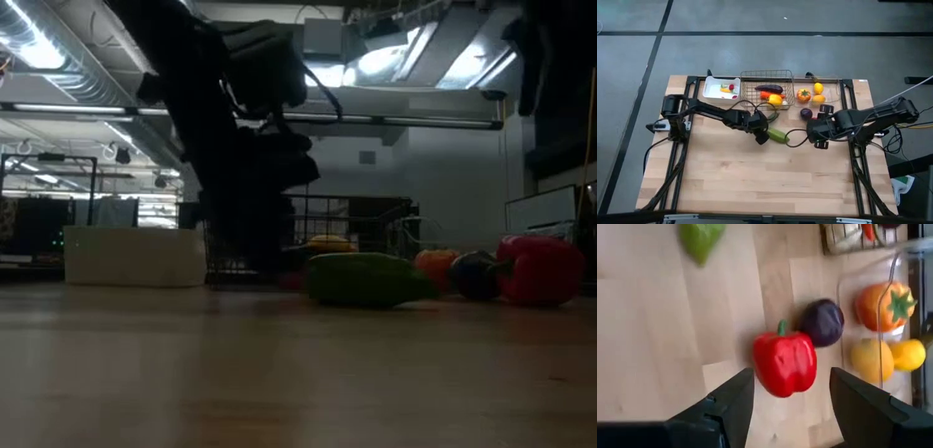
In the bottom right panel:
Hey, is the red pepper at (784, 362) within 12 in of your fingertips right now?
yes

